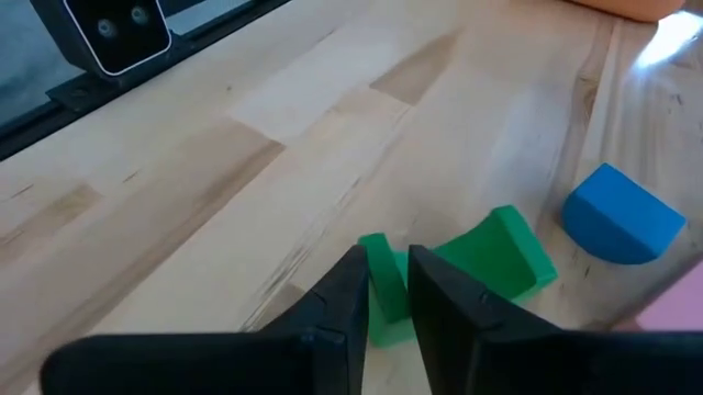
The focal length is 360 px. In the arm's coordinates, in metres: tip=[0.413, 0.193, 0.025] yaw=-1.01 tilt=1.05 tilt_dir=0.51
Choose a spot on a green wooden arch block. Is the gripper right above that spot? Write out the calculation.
Green wooden arch block: at (494, 252)
Spot straight below the gripper: (392, 258)
Offset right in the image ~ 0.035 m
Offset up in the image ~ 0.006 m
Image right, in the arm's axes = (cos(yaw), sin(yaw)) = (cos(-1.01), sin(-1.01)) = (0.532, -0.847)
Image up, in the arm's axes = (-sin(yaw), cos(yaw)) = (0.847, 0.532)
Move = offset right * image right + offset up * image up = 0.035 * (0.532, -0.847) + 0.006 * (0.847, 0.532) = (0.024, -0.026) m
Goal = tip + move = (0.413, 0.193) + (0.024, -0.026) = (0.437, 0.167) m
Distance to move = sqrt(0.024**2 + (-0.026)**2) = 0.035 m
Lined up (within 0.02 m)? 0.035 >= 0.02, so no
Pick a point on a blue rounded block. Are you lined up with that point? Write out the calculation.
Blue rounded block: at (623, 214)
Spot straight below the gripper: (392, 258)
Offset right in the image ~ 0.098 m
Offset up in the image ~ 0.032 m
Image right, in the arm's axes = (cos(yaw), sin(yaw)) = (cos(-1.01), sin(-1.01)) = (0.532, -0.847)
Image up, in the arm's axes = (-sin(yaw), cos(yaw)) = (0.847, 0.532)
Move = offset right * image right + offset up * image up = 0.098 * (0.532, -0.847) + 0.032 * (0.847, 0.532) = (0.079, -0.066) m
Goal = tip + move = (0.413, 0.193) + (0.079, -0.066) = (0.492, 0.127) m
Distance to move = sqrt(0.079**2 + (-0.066)**2) = 0.103 m
Lined up (within 0.02 m)? 0.103 >= 0.02, so no
